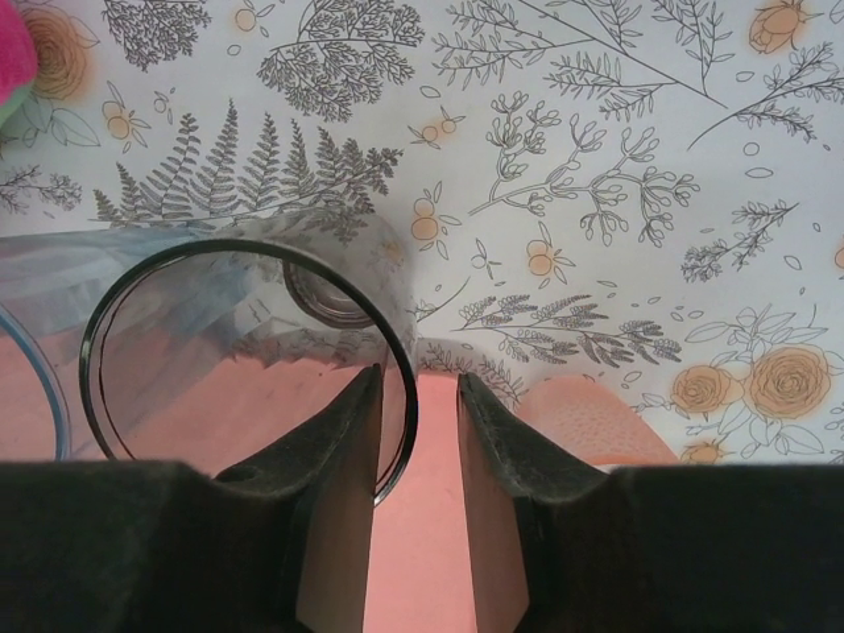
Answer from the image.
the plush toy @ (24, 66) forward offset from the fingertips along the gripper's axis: 13.2 centimetres
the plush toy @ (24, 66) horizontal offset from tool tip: 16.4 centimetres left
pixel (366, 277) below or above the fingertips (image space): above
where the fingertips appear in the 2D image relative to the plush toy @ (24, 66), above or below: below
